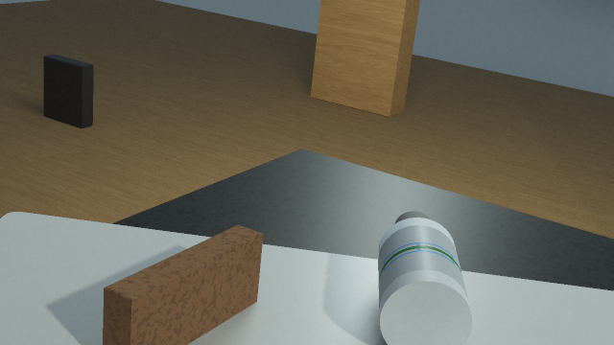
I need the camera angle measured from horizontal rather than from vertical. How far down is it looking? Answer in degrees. 19°
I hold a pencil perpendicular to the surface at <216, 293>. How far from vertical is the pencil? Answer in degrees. 90°
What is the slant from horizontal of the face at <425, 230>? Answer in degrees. 2°
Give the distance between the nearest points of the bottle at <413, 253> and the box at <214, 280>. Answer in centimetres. 8 centimetres
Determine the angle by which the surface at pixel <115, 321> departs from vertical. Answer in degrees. 0°
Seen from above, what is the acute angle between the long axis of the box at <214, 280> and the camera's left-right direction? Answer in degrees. 58°
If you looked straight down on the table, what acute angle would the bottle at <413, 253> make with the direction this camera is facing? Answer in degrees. 2°
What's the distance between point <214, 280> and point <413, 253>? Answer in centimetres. 13 centimetres
